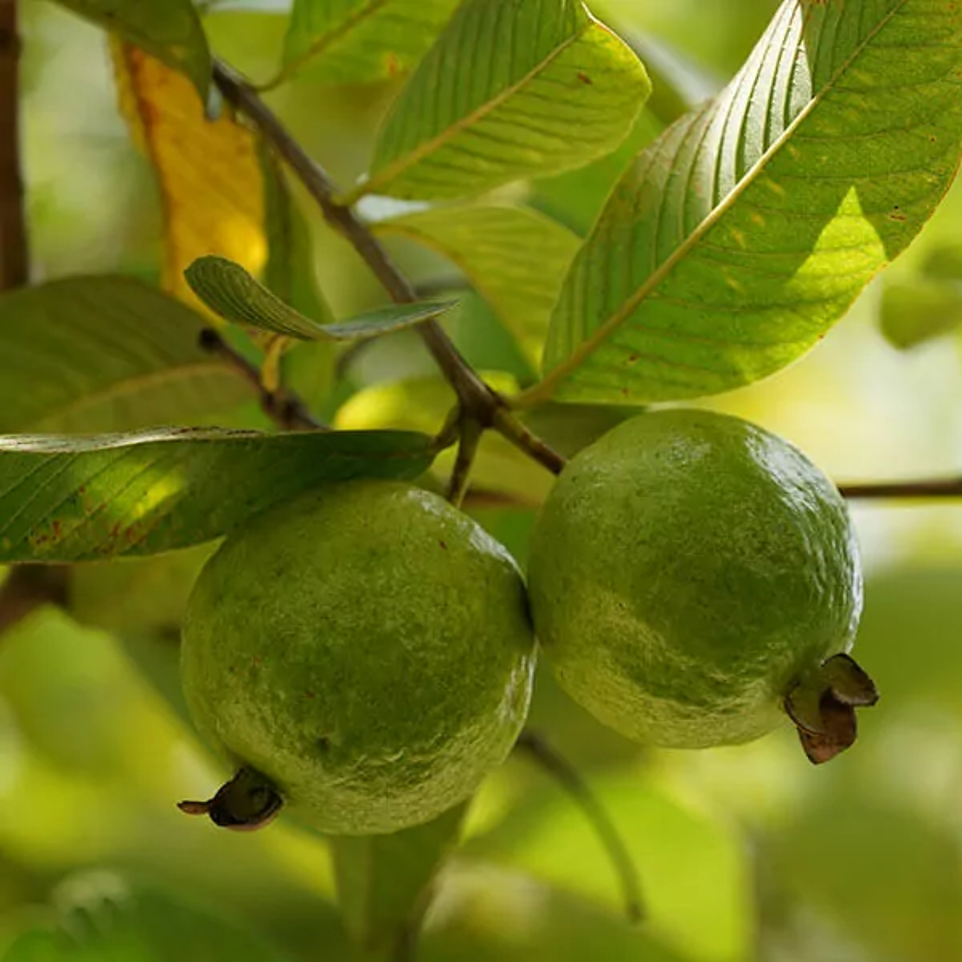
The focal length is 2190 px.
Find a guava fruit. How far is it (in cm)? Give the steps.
Location: (356, 661)
Edges: (212, 815), (478, 526)
Span in pixels = √((478 - 212)² + (815 - 526)²) = 393 px
Physical span ≈ 6.8 cm
Depth = focal length · physical span / span in pixels = 2190 · 6.8 / 393 = 37.9 cm
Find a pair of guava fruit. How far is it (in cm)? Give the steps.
Location: (454, 622)
Edges: (185, 690), (853, 555)
Span in pixels = √((853 - 185)² + (690 - 555)²) = 682 px
Physical span ≈ 11.8 cm
Depth = focal length · physical span / span in pixels = 2190 · 11.8 / 682 = 37.9 cm
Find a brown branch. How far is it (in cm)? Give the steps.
Location: (383, 270)
Edges: (217, 61), (553, 472)
Span in pixels = √((553 - 217)² + (472 - 61)²) = 531 px
Physical span ≈ 10.9 cm
Depth = focal length · physical span / span in pixels = 2190 · 10.9 / 531 = 45.0 cm
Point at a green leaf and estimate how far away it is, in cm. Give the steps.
Location: (281, 316)
Edges: (191, 287), (448, 310)
Span in pixels = √((448 - 191)² + (310 - 287)²) = 258 px
Physical span ≈ 4.4 cm
Depth = focal length · physical span / span in pixels = 2190 · 4.4 / 258 = 37.3 cm
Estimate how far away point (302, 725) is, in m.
0.37
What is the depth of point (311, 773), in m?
0.37
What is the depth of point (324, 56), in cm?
49.7
